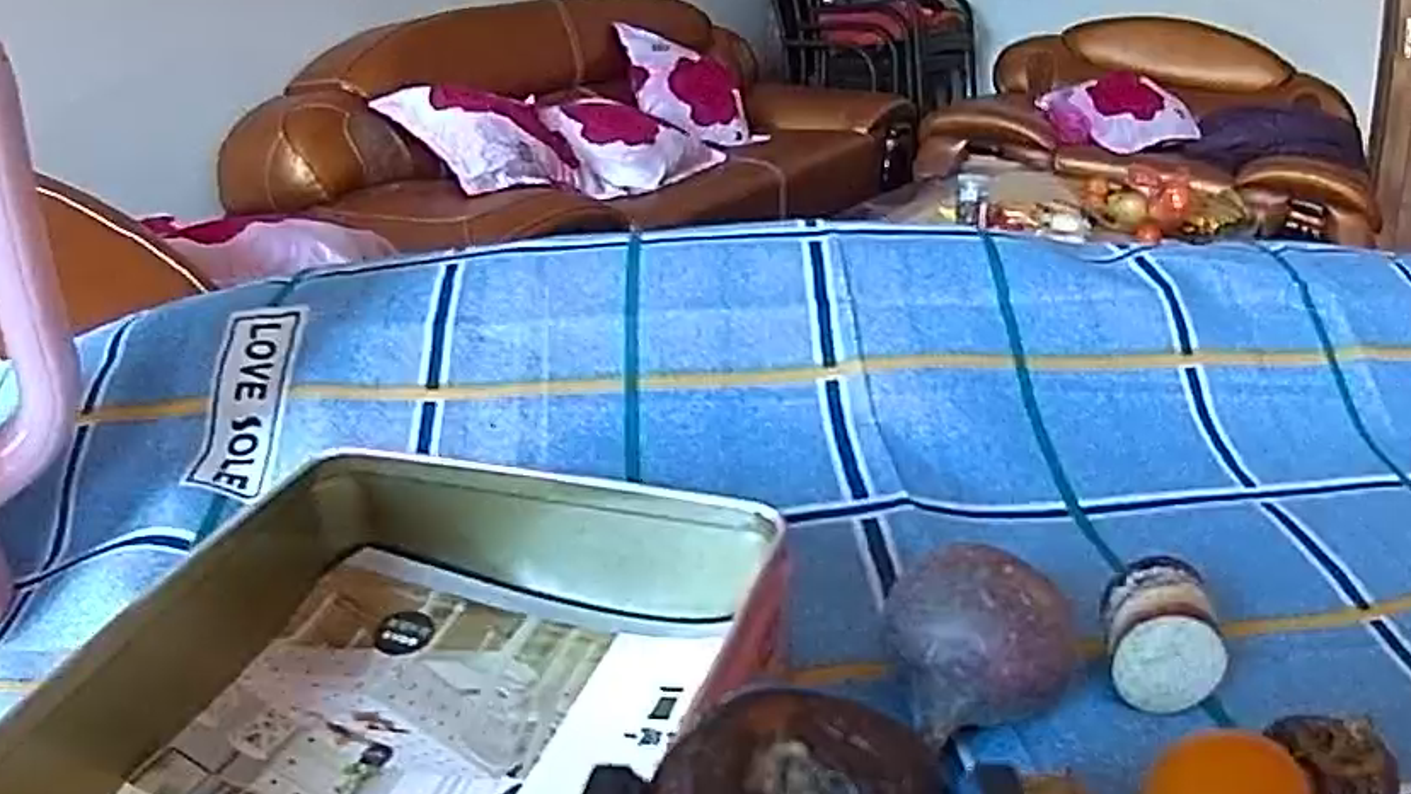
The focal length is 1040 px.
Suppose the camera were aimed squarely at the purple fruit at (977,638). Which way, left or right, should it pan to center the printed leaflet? left
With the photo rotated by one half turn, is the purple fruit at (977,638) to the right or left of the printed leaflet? left
